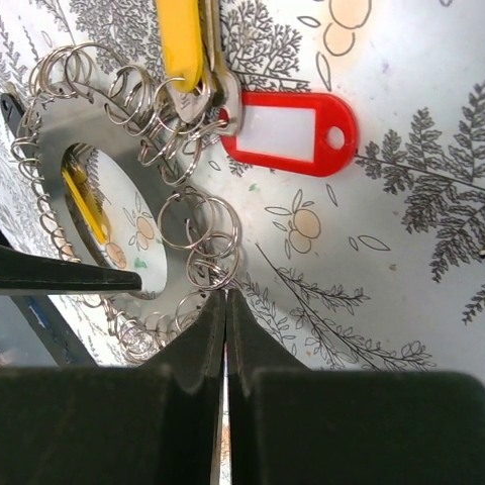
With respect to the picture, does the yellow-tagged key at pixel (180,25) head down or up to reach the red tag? down
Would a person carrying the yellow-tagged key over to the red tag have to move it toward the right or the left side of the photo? right
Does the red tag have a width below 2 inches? yes
